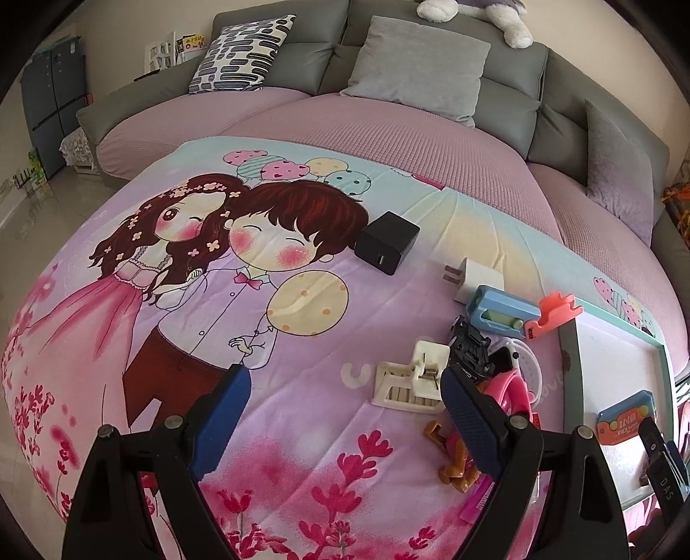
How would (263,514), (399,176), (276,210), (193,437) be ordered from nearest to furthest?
1. (193,437)
2. (263,514)
3. (276,210)
4. (399,176)

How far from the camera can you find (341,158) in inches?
13.82

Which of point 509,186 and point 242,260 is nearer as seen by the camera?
point 242,260

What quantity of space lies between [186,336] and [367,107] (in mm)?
649

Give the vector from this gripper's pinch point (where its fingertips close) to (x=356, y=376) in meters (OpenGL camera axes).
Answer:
(0.009, -0.021, -0.047)

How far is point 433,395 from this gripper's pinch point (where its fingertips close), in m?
0.05

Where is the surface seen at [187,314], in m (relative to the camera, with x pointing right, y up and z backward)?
(-0.128, -0.014, -0.190)

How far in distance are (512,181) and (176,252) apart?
56.5cm

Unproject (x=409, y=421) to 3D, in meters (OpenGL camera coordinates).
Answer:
(0.044, -0.084, -0.161)

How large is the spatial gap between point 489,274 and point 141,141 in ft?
2.99

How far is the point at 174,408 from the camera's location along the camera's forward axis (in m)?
0.14

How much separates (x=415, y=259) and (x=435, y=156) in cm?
28.8

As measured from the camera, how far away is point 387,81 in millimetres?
559

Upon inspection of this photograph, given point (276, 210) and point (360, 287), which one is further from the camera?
point (276, 210)

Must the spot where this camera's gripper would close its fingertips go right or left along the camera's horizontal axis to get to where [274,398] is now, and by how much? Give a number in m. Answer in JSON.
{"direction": "left", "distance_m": 0.045}

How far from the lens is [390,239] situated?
217 millimetres

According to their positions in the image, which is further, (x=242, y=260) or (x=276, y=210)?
(x=276, y=210)

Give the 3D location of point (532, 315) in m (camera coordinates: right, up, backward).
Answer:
(0.162, -0.016, -0.185)

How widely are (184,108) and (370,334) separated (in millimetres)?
943

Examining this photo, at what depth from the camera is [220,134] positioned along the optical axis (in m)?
0.46

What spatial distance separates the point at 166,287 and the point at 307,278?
0.432ft

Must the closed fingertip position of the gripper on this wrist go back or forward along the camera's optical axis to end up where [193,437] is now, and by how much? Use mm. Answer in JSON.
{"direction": "back", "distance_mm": 67}

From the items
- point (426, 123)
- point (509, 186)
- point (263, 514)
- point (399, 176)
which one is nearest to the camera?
point (263, 514)

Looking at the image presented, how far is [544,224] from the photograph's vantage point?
36.2 cm

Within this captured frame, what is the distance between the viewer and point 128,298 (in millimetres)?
185

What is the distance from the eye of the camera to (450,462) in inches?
5.71

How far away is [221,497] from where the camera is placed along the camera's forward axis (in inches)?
4.63
